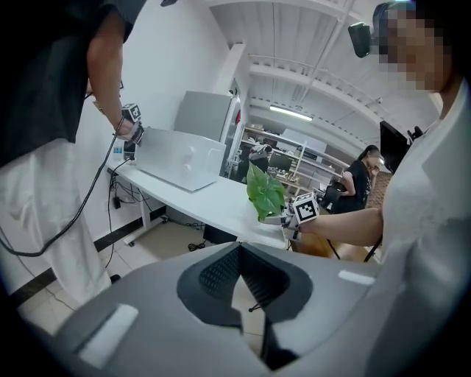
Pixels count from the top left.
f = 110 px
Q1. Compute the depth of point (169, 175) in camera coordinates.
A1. Around 47.6 centimetres.

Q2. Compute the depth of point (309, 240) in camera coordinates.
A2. Around 43.8 centimetres.

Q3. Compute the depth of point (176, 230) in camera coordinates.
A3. Around 120.6 centimetres.

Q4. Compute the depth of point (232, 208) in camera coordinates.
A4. Around 47.3 centimetres.

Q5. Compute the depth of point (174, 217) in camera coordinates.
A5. Around 124.0 centimetres.

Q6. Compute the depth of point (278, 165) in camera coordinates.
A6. Around 294.3 centimetres.

